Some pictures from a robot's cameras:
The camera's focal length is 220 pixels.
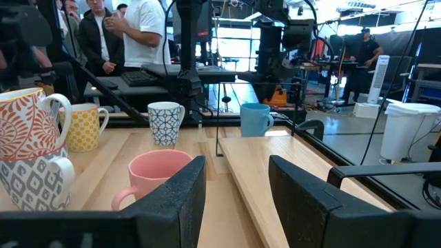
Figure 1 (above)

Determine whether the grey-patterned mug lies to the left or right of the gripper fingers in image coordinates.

Left

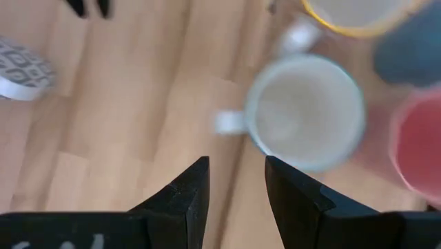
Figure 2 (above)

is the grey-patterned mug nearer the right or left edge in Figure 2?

Left

